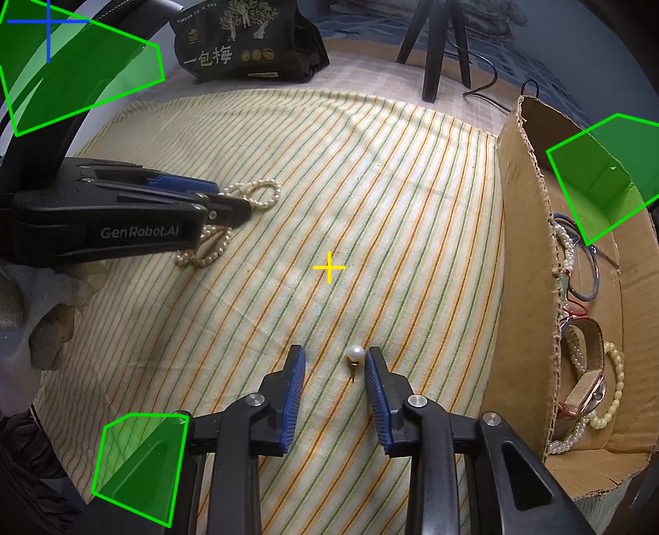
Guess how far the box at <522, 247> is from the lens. The depth is 10.2 cm.
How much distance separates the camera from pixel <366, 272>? It's 13.6 cm away.
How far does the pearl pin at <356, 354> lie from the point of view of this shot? That's 11.9 cm.
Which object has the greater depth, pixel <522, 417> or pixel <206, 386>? Pixel <206, 386> is the more distant one.
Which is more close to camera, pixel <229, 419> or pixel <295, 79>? Pixel <229, 419>, by the look of it.
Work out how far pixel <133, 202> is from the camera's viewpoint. About 6.1 cm from the camera.
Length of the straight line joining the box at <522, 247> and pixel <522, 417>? My estimate is 8.3 cm.
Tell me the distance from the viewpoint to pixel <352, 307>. 13.0 cm or so.
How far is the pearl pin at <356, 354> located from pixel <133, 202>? They're about 11.4 cm apart.
